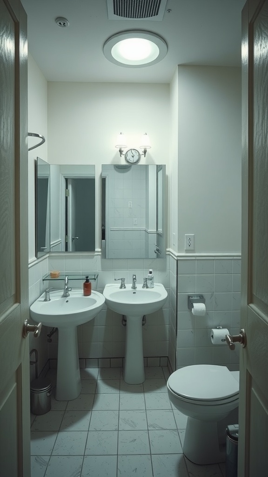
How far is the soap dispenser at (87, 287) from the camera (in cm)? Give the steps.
Edges: (87, 276), (87, 296)
Physical span ≈ 17.0 cm
Span in the image = 296 - 276 = 20 px
Focal length ≈ 300 px
Distance = focal length * physical span / span in the image = 300 * 17.0 / 20 = 255.0 cm
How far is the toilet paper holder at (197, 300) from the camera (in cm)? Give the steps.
Edges: (187, 302), (205, 302)
Physical span ≈ 14.1 cm
Span in the image = 205 - 187 = 18 px
Distance = focal length * physical span / span in the image = 300 * 14.1 / 18 = 235.0 cm
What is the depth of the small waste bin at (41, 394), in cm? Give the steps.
Edges: (40, 378), (40, 415)
Physical span ≈ 26.2 cm
Span in the image = 415 - 378 = 37 px
Distance = focal length * physical span / span in the image = 300 * 26.2 / 37 = 212.4 cm
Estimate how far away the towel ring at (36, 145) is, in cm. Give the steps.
Edges: (28, 132), (28, 151)
Physical span ≈ 11.0 cm
Span in the image = 151 - 132 = 19 px
Distance = focal length * physical span / span in the image = 300 * 11.0 / 19 = 173.7 cm
